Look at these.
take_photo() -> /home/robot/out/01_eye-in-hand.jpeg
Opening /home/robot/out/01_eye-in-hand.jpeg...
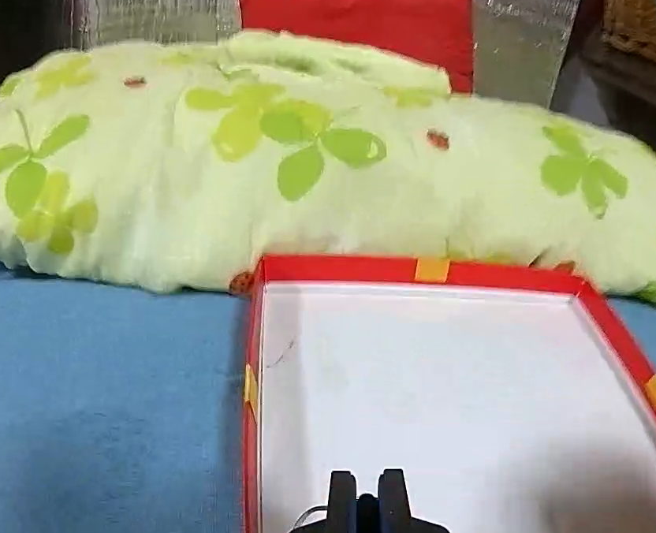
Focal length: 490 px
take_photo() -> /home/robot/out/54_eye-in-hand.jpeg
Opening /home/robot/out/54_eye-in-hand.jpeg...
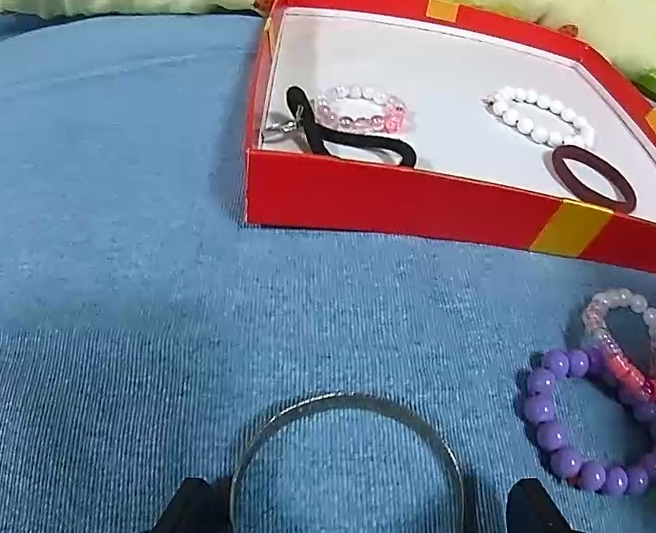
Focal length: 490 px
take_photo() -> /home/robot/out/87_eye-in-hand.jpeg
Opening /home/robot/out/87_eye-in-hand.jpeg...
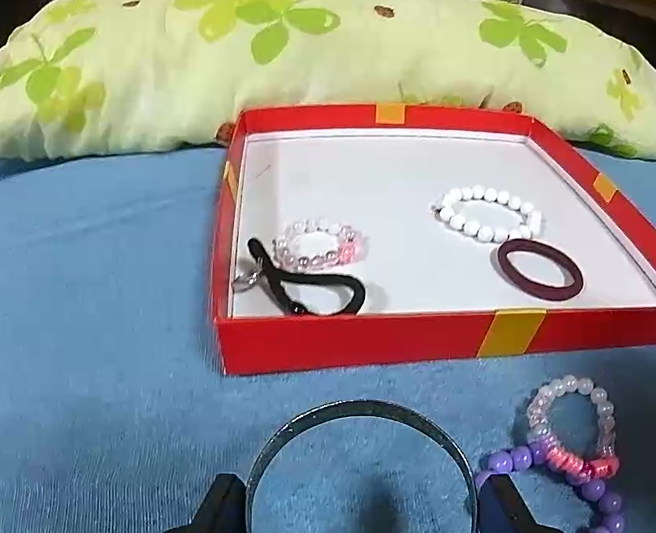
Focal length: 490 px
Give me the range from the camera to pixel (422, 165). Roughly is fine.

36 cm

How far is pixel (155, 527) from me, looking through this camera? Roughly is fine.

15 cm

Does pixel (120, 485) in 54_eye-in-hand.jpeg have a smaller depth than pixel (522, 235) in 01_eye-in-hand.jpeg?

Yes

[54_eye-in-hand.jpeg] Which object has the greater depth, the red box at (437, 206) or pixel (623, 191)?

Pixel (623, 191)

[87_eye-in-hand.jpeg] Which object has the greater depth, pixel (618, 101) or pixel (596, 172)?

Pixel (618, 101)

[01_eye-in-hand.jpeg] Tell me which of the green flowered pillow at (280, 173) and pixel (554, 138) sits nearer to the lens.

The green flowered pillow at (280, 173)

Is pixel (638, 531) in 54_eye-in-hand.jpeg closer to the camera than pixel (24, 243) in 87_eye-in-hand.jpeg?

Yes

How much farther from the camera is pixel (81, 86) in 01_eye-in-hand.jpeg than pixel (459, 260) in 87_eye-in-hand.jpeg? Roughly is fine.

10 cm

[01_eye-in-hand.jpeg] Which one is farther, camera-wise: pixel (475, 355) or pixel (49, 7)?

Pixel (49, 7)

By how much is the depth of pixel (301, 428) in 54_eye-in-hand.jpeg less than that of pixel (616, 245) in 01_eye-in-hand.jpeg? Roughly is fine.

23 cm

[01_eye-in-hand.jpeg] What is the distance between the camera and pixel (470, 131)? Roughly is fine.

36 cm

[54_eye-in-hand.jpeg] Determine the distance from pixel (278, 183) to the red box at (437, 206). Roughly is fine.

6 cm

